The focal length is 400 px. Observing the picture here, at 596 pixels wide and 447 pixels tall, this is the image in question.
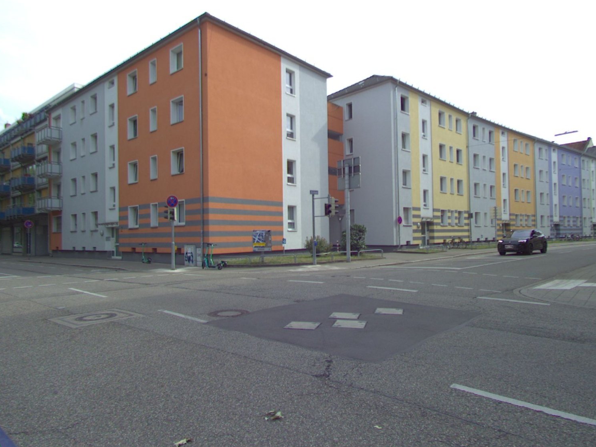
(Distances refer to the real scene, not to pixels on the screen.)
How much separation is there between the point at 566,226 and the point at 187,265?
53.5 meters

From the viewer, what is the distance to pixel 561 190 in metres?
53.1

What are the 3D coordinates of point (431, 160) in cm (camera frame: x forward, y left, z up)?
(3277, -1095, 501)

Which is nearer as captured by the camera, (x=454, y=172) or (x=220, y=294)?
(x=220, y=294)

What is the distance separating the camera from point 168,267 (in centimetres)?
2263

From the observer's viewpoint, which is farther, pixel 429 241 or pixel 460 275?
pixel 429 241

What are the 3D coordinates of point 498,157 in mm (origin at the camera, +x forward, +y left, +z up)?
(41923, -21061, 6691)

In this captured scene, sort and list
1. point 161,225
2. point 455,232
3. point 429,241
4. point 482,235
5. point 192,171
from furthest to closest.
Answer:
point 482,235 > point 455,232 > point 429,241 > point 161,225 > point 192,171

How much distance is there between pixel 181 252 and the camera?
21.5 m

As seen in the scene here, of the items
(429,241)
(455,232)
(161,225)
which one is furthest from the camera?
(455,232)

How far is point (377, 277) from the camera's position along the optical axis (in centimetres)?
1485

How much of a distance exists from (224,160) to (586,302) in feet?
54.1

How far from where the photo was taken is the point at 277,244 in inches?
933

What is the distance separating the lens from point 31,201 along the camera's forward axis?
38.7m

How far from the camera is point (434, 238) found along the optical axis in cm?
3264

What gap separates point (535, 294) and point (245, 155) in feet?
51.4

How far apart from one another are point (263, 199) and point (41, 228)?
27.4m

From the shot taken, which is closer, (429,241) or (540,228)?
(429,241)

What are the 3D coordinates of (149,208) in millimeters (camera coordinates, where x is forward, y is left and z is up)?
(23805, 8798, 840)

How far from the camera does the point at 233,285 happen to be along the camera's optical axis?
13532 millimetres

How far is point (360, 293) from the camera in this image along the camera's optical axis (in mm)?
10475

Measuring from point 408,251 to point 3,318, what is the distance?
26098mm

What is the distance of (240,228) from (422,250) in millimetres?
17035
